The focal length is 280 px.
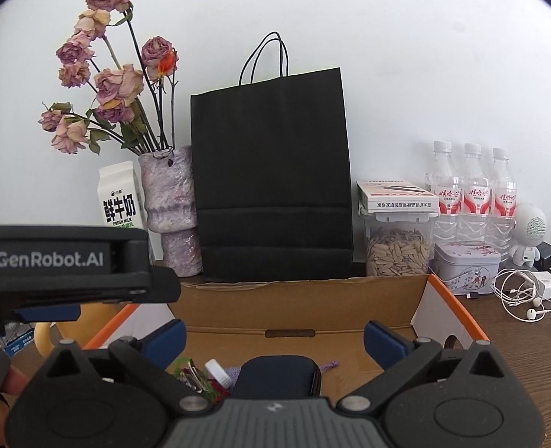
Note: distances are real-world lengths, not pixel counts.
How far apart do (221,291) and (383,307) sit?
187 millimetres

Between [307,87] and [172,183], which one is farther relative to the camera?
[172,183]

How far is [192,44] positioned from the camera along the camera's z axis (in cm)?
49.4

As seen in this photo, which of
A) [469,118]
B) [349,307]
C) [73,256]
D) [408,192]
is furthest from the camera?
[469,118]

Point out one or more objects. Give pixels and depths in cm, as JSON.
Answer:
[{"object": "dark zip case", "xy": [276, 375], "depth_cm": 19.7}]

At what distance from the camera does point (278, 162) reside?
0.41 m

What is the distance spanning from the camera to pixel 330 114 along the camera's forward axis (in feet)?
1.18

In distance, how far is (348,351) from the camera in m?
0.27

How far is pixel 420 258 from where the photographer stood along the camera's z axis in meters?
0.37

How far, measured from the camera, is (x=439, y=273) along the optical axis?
365 mm

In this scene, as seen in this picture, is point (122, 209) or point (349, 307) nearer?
point (349, 307)

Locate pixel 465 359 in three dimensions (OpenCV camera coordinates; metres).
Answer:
(0.060, 0.040, 0.064)

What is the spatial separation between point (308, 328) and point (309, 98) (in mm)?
309

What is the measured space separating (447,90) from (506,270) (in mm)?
345

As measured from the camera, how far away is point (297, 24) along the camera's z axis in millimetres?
434

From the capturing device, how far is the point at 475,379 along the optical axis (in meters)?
0.05

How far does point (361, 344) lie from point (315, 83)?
0.35m

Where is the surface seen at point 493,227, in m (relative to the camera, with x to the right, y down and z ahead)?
(0.388, -0.008, 0.382)
